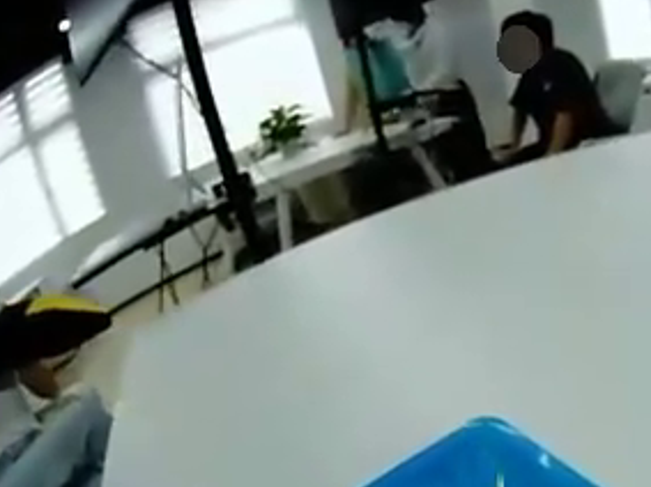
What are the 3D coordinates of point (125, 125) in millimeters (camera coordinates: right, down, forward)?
(-1706, -1024, 3734)

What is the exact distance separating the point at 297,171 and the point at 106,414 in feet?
4.717

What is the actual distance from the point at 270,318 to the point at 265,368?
0.351ft

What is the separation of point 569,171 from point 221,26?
3730 mm

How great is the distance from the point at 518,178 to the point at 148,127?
11.949 feet

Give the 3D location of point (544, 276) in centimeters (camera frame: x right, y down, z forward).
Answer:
(18.2, 2.5, 37.8)

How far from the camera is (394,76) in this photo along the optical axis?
1695 millimetres

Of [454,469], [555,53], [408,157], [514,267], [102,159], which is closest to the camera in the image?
[454,469]

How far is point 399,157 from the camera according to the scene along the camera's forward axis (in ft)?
7.123

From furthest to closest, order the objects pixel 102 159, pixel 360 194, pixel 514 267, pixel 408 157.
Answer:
1. pixel 102 159
2. pixel 360 194
3. pixel 408 157
4. pixel 514 267

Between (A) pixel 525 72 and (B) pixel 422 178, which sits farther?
(B) pixel 422 178

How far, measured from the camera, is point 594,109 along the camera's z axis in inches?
67.23

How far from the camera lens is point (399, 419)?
273mm

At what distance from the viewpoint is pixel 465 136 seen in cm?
224.8

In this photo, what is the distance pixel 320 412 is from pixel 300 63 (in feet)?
12.954

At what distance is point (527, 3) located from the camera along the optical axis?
3.102 m

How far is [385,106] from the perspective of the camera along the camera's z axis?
5.815ft

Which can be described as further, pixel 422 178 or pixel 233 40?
pixel 233 40

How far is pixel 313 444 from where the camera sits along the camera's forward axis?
0.923 feet

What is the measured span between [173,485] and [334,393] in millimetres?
133

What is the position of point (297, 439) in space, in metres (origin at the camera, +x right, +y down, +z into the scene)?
(-0.022, 0.121, 0.292)

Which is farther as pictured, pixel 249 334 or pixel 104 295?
pixel 104 295

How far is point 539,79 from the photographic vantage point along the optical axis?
175.6 cm
